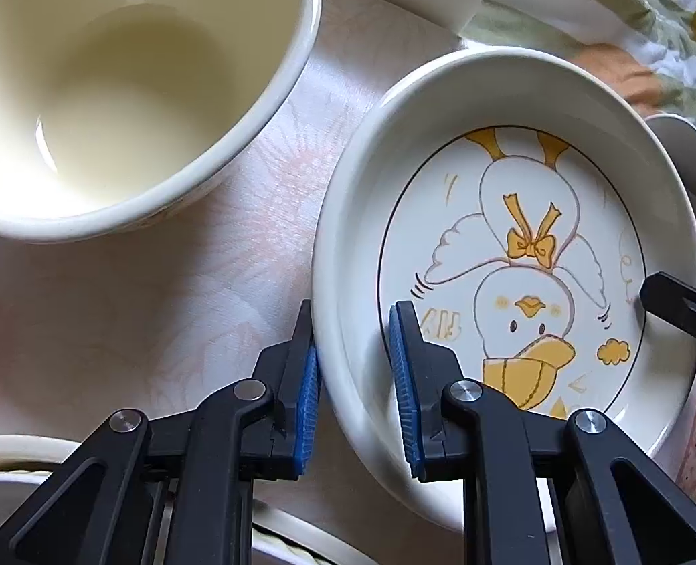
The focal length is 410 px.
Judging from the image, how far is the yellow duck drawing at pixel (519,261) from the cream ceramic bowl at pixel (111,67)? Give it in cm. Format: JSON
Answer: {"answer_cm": 16.6}
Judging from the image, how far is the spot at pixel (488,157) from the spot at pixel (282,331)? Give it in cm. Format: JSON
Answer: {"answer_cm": 9.7}
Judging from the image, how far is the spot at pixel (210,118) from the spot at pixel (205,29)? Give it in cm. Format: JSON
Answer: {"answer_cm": 3.1}
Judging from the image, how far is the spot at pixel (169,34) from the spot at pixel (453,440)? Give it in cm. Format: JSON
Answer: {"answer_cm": 14.8}
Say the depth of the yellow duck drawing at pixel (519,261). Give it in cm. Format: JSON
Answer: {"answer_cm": 14.4}
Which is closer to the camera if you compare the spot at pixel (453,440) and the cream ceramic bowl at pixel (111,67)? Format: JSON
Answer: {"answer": "spot at pixel (453,440)"}
